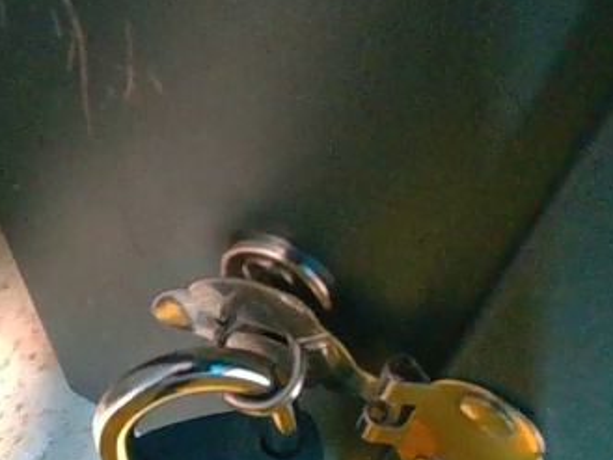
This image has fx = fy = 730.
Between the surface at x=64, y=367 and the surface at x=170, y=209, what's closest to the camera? The surface at x=170, y=209.
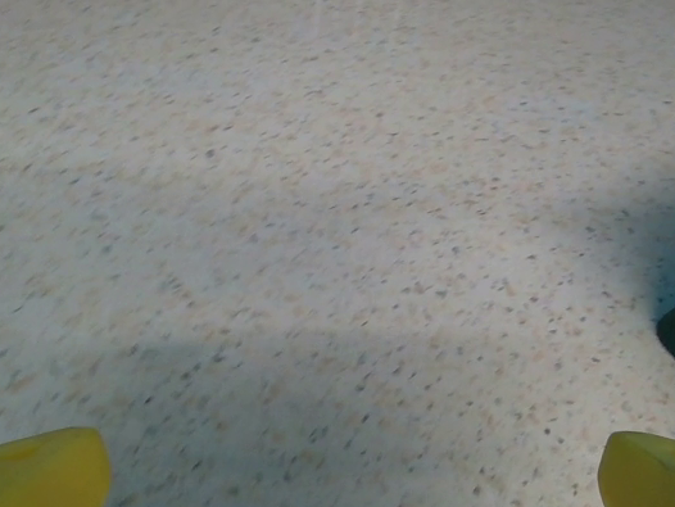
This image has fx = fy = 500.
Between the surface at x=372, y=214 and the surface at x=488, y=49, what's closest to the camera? The surface at x=372, y=214.
